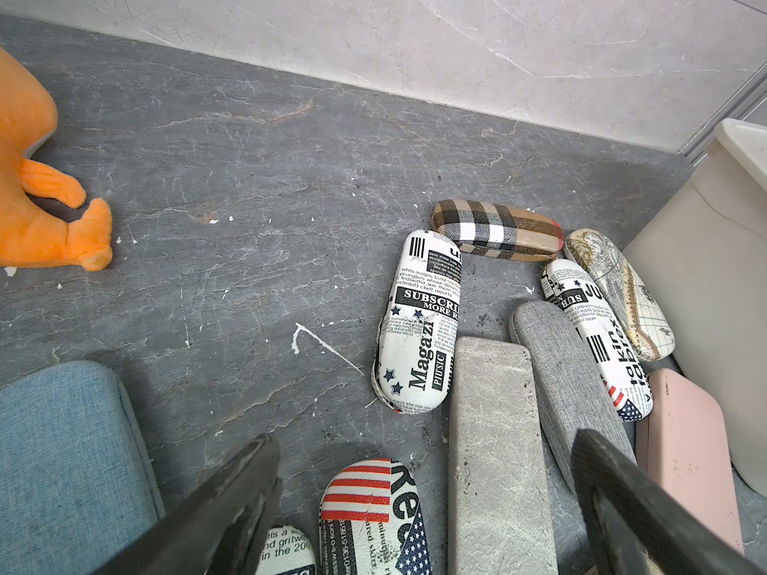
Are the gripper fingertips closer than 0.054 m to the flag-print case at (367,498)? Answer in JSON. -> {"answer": false}
